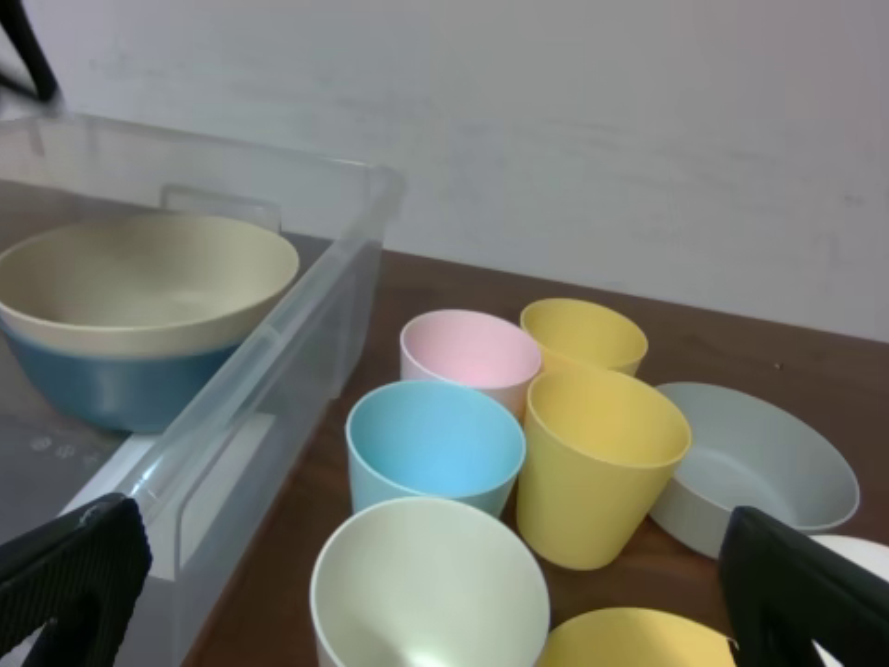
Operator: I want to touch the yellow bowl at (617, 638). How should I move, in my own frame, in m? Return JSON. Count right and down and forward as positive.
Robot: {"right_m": 0.074, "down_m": 0.132, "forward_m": 0.089}
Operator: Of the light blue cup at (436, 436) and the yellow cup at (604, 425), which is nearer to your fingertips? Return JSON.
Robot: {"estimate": "light blue cup"}
